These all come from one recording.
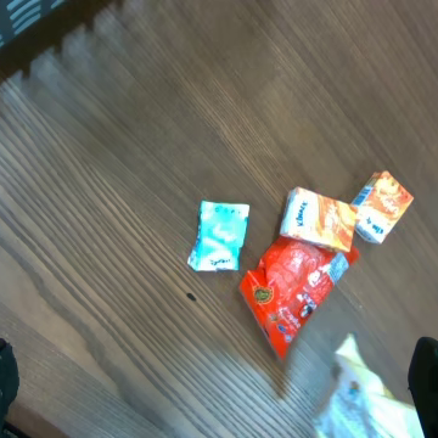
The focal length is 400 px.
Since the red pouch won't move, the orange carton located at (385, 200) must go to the left in the image to meet it.
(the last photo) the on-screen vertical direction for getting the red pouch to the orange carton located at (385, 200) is up
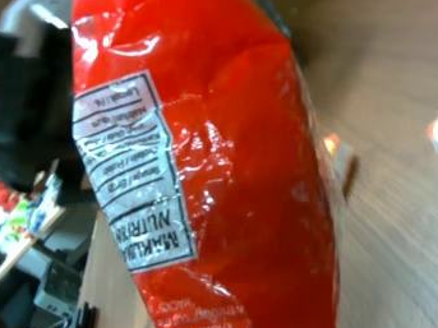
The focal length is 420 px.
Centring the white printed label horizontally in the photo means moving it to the right.
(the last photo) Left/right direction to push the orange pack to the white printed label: left.
